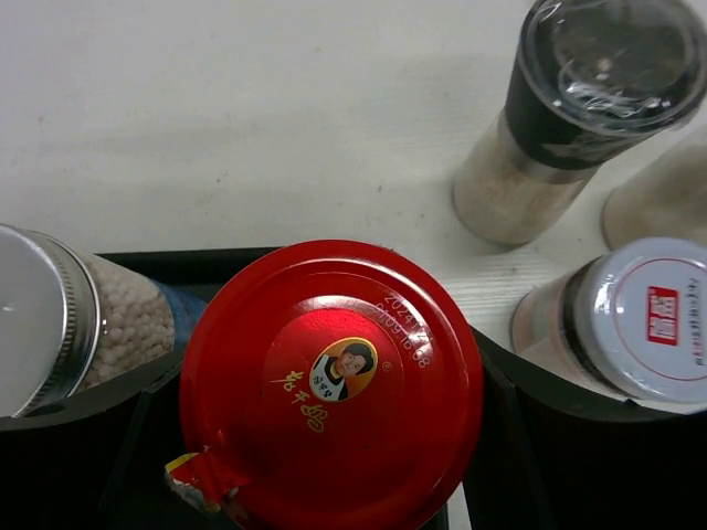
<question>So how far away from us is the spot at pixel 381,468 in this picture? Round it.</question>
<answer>9 cm.</answer>
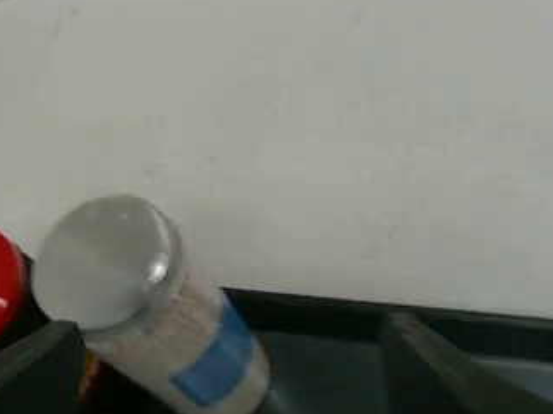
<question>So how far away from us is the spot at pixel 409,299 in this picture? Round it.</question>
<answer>37 cm.</answer>
